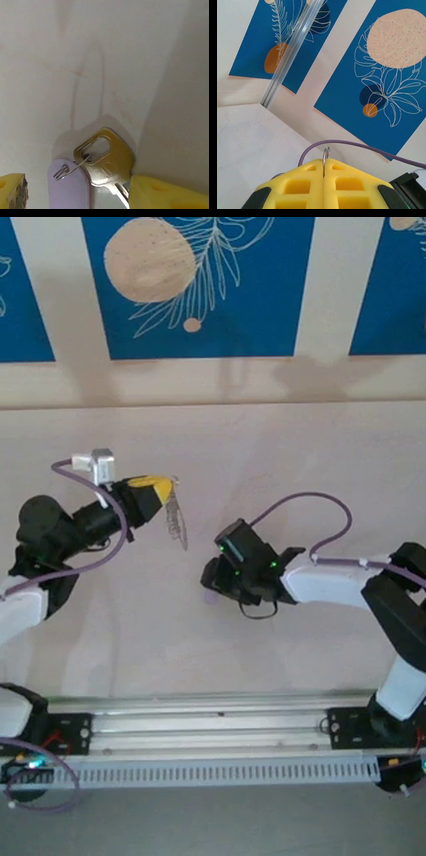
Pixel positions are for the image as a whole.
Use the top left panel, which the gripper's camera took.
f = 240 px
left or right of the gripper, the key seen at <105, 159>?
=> Right
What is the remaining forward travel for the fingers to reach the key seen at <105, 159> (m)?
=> 0.009m
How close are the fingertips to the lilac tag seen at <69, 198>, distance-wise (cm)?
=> 2.3cm
